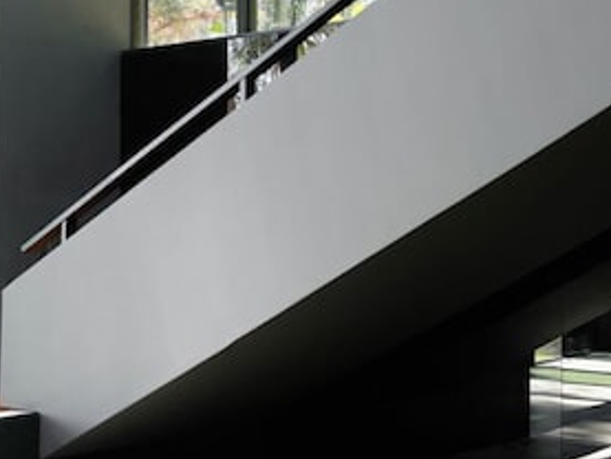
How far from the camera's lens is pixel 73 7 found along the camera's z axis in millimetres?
8462

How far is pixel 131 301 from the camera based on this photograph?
18.3 feet

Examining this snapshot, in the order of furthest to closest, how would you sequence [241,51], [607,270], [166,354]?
[241,51] → [607,270] → [166,354]

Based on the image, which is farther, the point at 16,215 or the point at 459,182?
the point at 16,215

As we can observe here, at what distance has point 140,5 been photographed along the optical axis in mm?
8916

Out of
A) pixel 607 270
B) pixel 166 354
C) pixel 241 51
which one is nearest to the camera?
pixel 166 354

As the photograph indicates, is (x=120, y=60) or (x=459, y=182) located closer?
(x=459, y=182)

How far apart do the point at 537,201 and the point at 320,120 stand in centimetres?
95

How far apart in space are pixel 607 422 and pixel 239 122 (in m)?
2.93

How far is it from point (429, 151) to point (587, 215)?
1412 mm

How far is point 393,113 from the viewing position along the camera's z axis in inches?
179

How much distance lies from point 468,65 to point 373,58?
413 millimetres

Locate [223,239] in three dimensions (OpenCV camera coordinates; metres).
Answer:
(-0.34, 0.04, 5.11)

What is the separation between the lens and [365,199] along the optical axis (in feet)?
15.2

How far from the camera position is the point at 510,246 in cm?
547

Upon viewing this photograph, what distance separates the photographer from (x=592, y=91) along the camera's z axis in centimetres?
406

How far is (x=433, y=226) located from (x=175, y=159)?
130 centimetres

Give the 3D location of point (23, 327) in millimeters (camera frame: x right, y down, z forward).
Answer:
(-1445, 503, 6217)

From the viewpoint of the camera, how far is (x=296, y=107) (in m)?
4.83

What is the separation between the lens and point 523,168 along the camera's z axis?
14.2 ft

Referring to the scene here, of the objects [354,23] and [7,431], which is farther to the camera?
[7,431]

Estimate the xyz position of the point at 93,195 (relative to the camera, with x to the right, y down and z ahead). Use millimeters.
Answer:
(-984, -159, 5639)

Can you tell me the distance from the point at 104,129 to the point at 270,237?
405 centimetres
